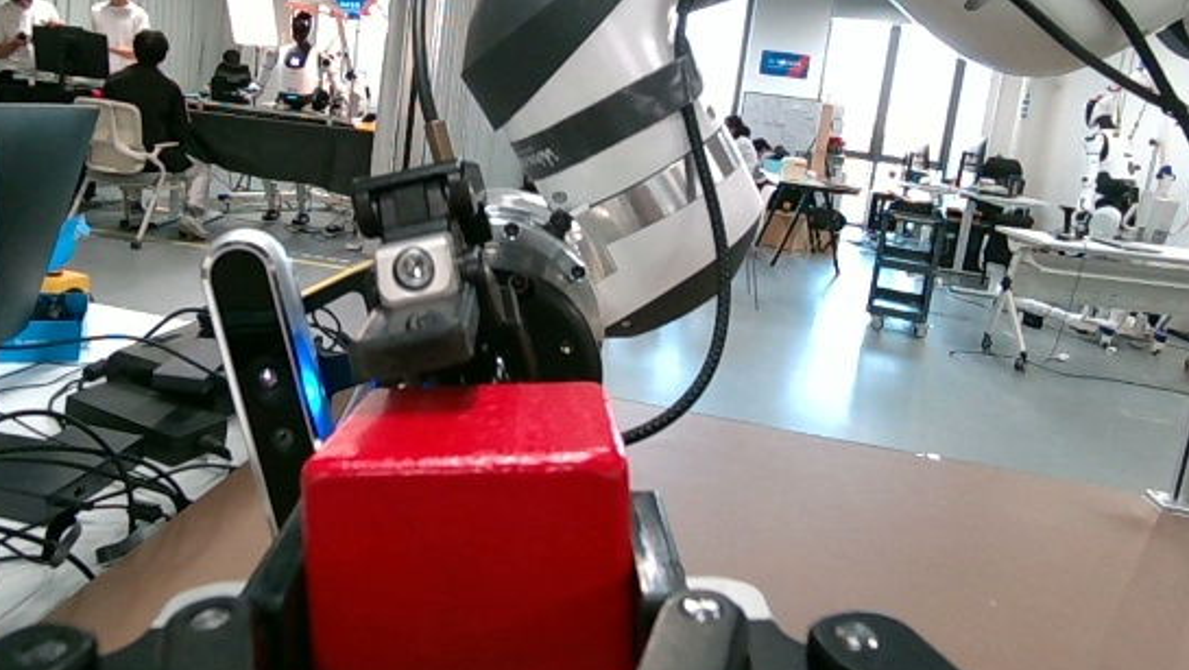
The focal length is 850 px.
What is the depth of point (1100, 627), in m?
0.846
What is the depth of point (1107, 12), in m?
0.431
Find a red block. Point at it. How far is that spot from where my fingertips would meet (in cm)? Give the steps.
Where the fingertips would meet: at (481, 536), depth ~ 16.4 cm
Red block: at (467, 511), depth ~ 12.0 cm
Ahead = object depth - fingertip depth = 12.0 - 16.4 = -4.4 cm
Right of the fingertips ~ 0.1 cm
Down from the fingertips ~ -2.0 cm
Straight-line distance = sqrt(ahead**2 + right**2 + down**2) = sqrt((-4.4)**2 + 0.1**2 + (-2.0)**2) = 4.8 cm
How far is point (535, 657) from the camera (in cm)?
12.0
